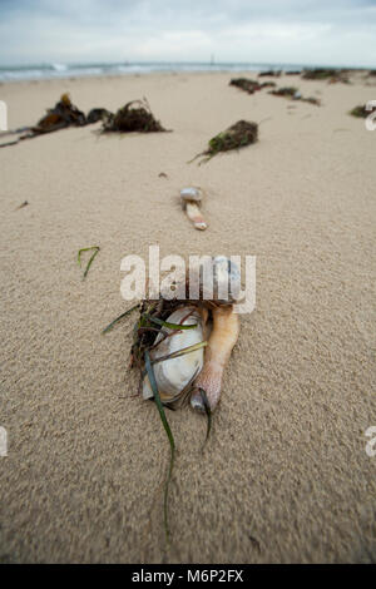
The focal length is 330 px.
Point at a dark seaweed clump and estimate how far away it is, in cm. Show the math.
Position in the image: (231, 139)
Edge pixels: (192, 159), (257, 125)
Size in pixels = sqrt((257 - 192)^2 + (159 - 125)^2) = 73 px
True size ≈ 16.6 cm
Depth = focal length * true size / size in pixels = 330 * 16.6 / 73 = 75.0 cm
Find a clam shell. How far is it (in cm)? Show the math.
Position in the image: (181, 365)
Edge pixels: (162, 400), (193, 307)
Size in pixels = sqrt((193 - 162)^2 + (400 - 307)^2) = 98 px
True size ≈ 8.6 cm
Depth = focal length * true size / size in pixels = 330 * 8.6 / 98 = 29.0 cm
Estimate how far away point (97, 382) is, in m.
0.319
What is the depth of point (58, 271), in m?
0.426
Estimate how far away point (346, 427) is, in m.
0.287
